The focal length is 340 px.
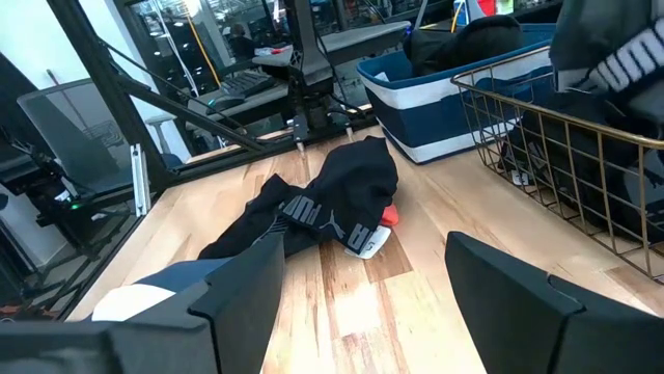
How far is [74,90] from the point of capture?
2330 mm

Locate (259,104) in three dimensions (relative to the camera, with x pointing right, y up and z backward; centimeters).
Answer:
(-25.0, 26.3, -106.3)

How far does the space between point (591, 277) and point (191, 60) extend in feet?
12.454

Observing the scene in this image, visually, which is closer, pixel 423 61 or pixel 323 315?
pixel 323 315

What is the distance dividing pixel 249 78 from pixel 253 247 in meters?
1.322

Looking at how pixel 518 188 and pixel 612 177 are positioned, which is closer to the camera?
pixel 612 177

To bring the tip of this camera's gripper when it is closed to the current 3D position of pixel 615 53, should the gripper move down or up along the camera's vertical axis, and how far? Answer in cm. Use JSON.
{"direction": "up", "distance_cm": 12.0}

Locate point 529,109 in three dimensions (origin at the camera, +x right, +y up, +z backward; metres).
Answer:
(0.166, 0.068, -0.289)

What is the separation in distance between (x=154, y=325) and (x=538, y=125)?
1.087 feet

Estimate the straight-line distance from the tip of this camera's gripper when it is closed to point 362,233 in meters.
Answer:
0.250

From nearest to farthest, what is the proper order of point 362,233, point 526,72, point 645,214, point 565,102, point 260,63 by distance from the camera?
point 645,214
point 565,102
point 362,233
point 526,72
point 260,63

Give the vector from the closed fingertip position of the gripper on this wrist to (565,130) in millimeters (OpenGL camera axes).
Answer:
(174, 65, -161)

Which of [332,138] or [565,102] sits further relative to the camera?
[332,138]

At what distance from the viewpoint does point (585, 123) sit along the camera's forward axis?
0.767 feet

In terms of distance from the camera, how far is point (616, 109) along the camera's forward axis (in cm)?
26.3

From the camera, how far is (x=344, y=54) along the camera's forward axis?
1.096m

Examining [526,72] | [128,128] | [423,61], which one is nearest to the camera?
[526,72]

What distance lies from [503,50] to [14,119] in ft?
9.020

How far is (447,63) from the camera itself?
1.646ft

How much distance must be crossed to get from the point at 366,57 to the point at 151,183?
770mm

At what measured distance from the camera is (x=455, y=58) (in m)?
0.492

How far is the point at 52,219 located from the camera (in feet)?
2.462

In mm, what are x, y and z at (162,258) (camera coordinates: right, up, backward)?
(-253, -101, -478)

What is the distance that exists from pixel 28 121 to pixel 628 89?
2.865m

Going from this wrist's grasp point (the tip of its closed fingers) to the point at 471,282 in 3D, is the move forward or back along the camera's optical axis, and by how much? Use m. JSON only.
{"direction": "back", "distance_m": 0.021}

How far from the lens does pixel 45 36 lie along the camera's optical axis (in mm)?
2523

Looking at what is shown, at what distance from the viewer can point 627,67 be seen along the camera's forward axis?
0.816 ft
